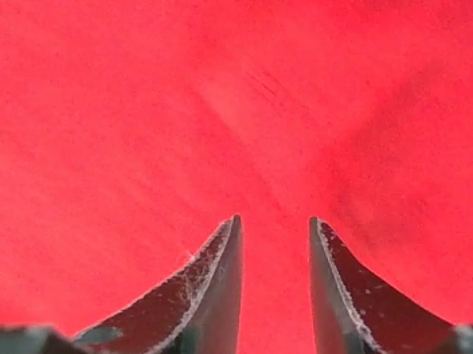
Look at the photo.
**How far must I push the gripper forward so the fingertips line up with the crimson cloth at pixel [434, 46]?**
2.4 inches.

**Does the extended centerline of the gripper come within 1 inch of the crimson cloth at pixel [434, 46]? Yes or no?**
No.

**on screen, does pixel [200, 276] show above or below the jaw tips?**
Below.

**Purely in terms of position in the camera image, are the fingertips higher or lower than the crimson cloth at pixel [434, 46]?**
Lower.

